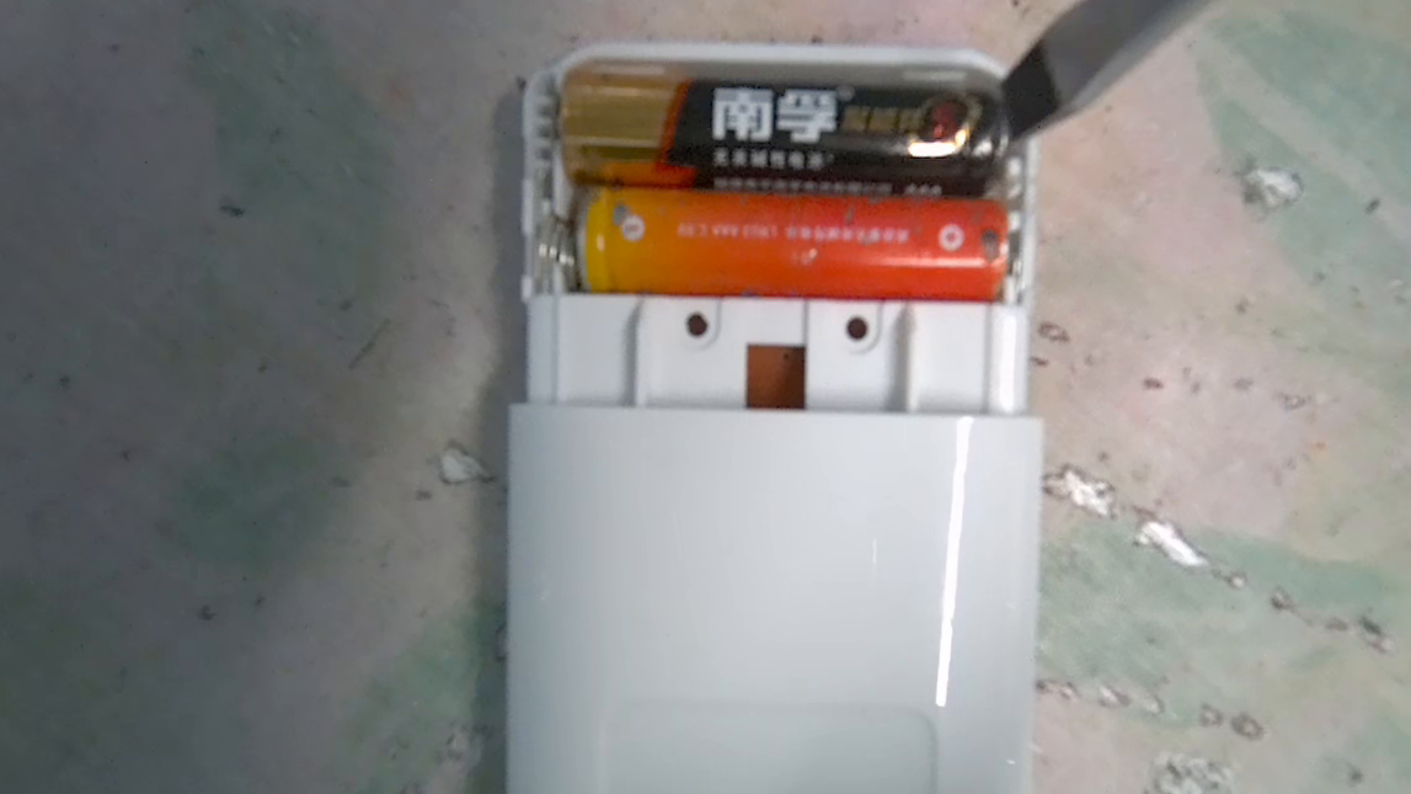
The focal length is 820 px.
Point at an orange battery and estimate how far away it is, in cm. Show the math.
Location: (661, 243)
Edge pixels: (577, 239), (1009, 252)
Span in the image = sqrt((1009 - 577)**2 + (252 - 239)**2) = 432 px
True span ~ 4.3 cm
Depth = focal length * true span / span in the image = 820 * 4.3 / 432 = 8.2 cm
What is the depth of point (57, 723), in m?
0.10
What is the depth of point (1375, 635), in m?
0.10
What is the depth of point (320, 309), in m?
0.10
